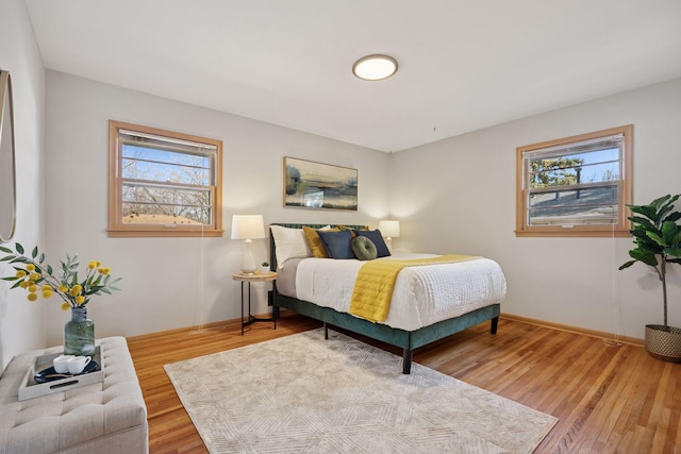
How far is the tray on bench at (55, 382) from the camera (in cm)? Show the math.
Opposite edges: (20, 385), (102, 365)
Real size ~ 34.9 cm
Size in pixels = sqrt((102 - 20)**2 + (385 - 365)**2) = 84 px
Focal length ~ 310 px
Distance = focal length * real size / size in pixels = 310 * 34.9 / 84 = 128.8 cm
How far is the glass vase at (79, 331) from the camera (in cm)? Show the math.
Opposite edges: (79, 307), (79, 355)
Real size ~ 23.8 cm
Size in pixels = 355 - 307 = 48 px
Distance = focal length * real size / size in pixels = 310 * 23.8 / 48 = 153.7 cm
